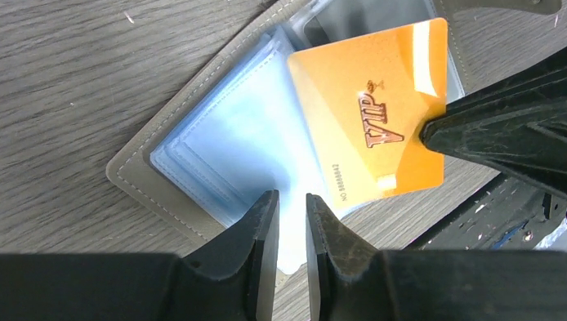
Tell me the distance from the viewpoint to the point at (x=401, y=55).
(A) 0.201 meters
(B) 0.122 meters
B
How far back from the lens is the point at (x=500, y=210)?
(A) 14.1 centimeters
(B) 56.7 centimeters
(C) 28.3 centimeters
C
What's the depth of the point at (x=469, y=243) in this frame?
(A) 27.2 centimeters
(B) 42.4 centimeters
A
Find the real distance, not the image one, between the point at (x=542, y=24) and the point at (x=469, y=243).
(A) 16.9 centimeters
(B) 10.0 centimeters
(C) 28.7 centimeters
A
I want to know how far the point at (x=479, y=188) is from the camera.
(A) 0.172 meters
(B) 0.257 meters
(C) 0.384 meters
B
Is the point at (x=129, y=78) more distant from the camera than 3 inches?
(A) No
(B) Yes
B
